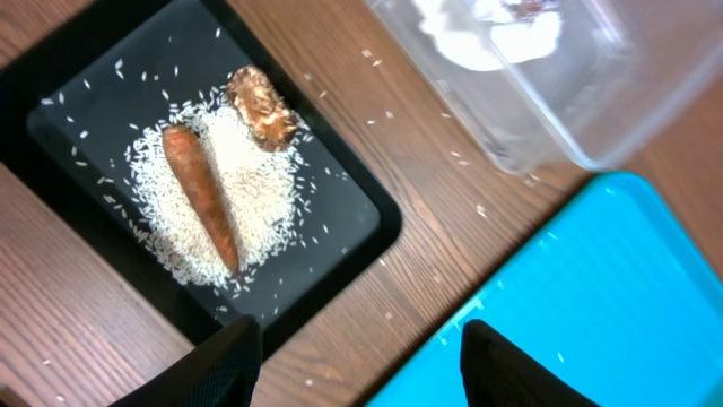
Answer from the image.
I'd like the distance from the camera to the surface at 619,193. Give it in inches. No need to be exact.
about 15in
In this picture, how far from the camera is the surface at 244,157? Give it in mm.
about 303mm
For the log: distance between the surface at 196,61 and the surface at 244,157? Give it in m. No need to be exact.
about 0.08m
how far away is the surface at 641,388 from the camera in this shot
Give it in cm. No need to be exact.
about 39cm
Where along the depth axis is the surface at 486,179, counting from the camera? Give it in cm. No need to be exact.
about 35cm
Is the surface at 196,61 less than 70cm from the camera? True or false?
true
